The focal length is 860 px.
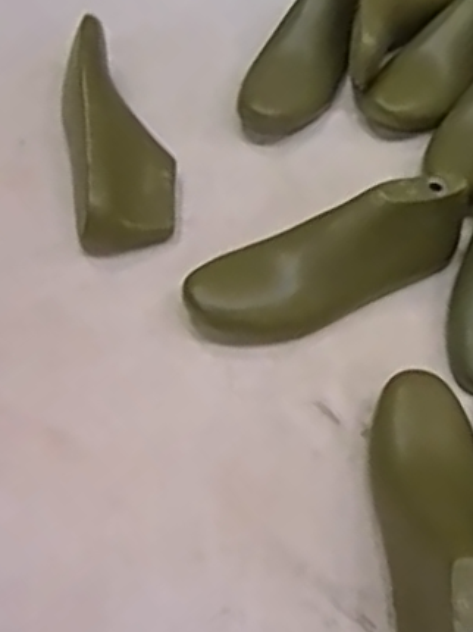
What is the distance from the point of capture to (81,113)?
718 millimetres

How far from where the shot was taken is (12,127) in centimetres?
74.7

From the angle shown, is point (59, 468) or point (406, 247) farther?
point (406, 247)

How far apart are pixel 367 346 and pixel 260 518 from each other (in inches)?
6.34

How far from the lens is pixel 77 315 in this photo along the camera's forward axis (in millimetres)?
672

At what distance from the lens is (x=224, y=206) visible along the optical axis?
747mm

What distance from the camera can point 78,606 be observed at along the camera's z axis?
21.14 inches

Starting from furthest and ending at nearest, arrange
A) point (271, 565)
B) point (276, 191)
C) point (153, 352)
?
point (276, 191)
point (153, 352)
point (271, 565)

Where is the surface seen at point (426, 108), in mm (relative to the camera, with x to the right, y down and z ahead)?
(176, -193, 811)

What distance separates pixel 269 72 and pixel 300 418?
0.350 meters

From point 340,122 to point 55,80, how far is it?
0.267 metres

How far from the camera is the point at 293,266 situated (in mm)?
675

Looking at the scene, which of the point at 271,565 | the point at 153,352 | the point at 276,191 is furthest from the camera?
the point at 276,191

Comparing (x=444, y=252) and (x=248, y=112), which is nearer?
(x=444, y=252)

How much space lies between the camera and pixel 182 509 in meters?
0.582

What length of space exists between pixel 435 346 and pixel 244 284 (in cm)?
15.4

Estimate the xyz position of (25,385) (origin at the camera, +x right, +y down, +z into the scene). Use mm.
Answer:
(-157, 52, 632)

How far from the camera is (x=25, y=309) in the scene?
675mm

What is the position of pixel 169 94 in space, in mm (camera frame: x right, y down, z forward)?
(-63, -207, 808)

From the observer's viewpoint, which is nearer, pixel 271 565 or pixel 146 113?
pixel 271 565

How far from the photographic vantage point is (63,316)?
2.201 ft

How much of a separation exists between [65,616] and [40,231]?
0.314 meters

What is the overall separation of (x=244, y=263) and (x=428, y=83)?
0.933 feet
